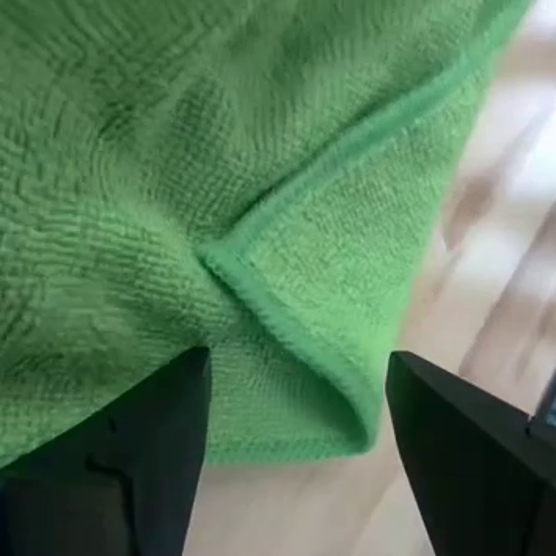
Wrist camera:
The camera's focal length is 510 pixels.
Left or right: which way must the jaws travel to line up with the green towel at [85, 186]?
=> left
